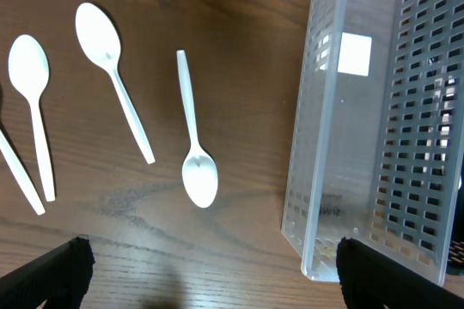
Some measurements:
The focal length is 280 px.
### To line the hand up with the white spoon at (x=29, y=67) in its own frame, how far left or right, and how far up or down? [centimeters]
18.1 cm left, 3.0 cm up

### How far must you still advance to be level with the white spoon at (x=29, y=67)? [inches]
8.4 in

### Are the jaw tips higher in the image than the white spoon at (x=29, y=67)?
no

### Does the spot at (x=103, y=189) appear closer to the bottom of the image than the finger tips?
no

